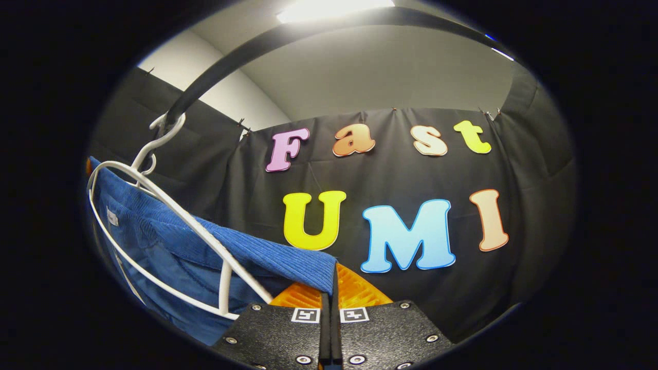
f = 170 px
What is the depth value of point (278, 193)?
82.2 centimeters
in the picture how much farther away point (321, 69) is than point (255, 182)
82.7 centimeters
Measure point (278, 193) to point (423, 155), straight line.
74.9 centimeters
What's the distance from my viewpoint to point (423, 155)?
66.3 centimeters
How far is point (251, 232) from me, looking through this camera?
74.5 centimeters
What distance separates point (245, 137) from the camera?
110.5 centimeters
